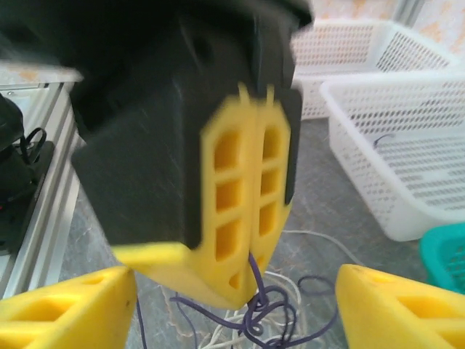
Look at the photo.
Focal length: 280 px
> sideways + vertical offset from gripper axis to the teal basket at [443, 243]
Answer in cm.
17.3 cm right, then 8.4 cm down.
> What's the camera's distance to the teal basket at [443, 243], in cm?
~23.5 cm.
